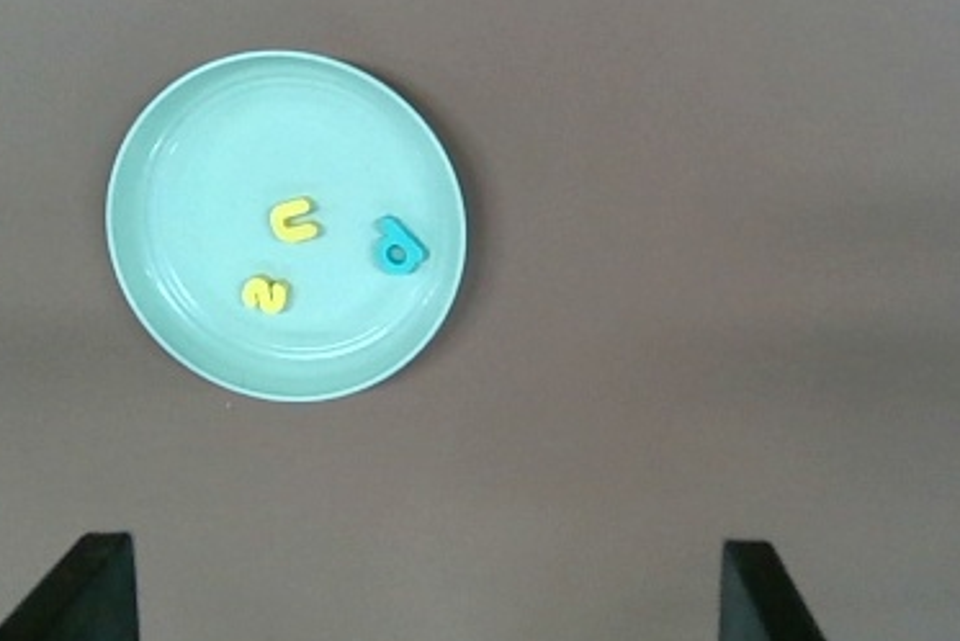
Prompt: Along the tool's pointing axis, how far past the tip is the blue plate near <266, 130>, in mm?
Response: I'd say 400 millimeters.

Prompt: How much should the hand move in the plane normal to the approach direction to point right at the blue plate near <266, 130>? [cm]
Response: Shift 11.7 centimeters to the left and 5.3 centimeters up.

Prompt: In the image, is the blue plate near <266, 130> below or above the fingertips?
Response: The blue plate near <266, 130> appears above the fingertips in the image.

